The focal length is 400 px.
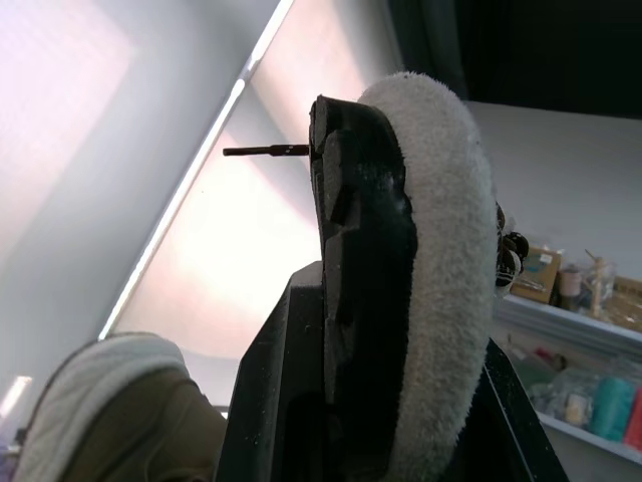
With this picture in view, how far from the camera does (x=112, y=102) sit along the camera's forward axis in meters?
0.895

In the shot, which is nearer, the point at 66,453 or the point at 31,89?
the point at 66,453

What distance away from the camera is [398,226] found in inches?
2.29

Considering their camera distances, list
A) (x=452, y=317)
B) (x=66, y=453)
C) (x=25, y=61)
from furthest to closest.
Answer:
(x=25, y=61), (x=66, y=453), (x=452, y=317)

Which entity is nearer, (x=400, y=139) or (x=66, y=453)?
(x=400, y=139)

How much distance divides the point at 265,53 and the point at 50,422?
1250 mm

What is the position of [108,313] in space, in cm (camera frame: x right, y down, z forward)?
(-56.5, 19.8, 103.3)

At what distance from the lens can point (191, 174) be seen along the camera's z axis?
1.139 metres

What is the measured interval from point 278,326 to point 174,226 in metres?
1.159

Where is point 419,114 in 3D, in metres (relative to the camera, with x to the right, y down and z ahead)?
(0.016, -0.020, 0.064)

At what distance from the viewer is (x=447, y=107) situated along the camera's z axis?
62 millimetres

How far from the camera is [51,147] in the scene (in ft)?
2.699

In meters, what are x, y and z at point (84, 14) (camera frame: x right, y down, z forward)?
(-0.495, -0.466, 0.812)

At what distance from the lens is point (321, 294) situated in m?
0.072

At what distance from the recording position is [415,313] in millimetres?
57

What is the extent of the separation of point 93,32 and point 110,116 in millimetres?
173

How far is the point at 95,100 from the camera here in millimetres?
867

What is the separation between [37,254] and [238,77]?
2.410ft

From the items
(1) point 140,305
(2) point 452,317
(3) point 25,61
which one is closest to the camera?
(2) point 452,317

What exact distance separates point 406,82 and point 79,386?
10.14 inches

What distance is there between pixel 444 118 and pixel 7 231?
0.981 m

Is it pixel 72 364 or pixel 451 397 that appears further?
pixel 72 364

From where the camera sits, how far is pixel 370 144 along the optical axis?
0.062 metres
